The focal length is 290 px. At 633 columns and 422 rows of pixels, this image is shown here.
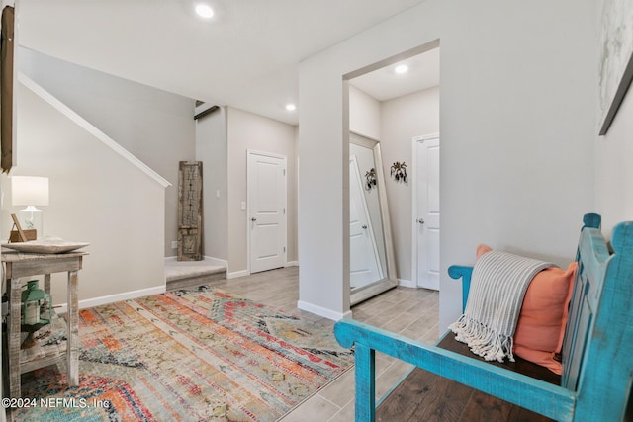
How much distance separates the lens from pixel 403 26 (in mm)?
2279

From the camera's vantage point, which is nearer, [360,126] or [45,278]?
[45,278]

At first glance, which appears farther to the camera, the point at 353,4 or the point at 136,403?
the point at 353,4

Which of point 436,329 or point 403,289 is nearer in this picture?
point 436,329

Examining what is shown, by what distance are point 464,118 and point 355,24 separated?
130 centimetres

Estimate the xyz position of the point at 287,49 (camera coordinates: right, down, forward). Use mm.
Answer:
(-293, -1619, 2879)

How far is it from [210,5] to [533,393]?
2902 millimetres

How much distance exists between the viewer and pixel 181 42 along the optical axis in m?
2.76

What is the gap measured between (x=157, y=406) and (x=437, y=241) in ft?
11.0

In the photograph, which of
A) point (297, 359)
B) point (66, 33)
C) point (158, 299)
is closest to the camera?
point (297, 359)

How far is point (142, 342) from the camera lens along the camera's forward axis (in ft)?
7.78

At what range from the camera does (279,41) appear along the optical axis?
107 inches

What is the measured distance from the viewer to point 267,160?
513 cm

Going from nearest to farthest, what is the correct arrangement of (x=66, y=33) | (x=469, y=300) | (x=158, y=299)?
(x=469, y=300), (x=66, y=33), (x=158, y=299)

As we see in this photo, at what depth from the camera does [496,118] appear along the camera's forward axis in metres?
1.80

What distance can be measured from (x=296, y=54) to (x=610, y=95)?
8.78 ft

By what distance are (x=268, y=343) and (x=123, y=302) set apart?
2073 mm

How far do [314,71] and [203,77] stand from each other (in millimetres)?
1493

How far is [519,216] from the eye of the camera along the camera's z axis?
1.71 metres

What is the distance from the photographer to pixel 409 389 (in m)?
1.09

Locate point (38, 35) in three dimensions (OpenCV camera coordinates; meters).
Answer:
(-2.53, -1.60, 2.61)

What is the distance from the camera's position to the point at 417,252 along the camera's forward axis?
393cm

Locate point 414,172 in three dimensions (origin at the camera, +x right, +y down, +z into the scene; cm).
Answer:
(134, -53, 390)
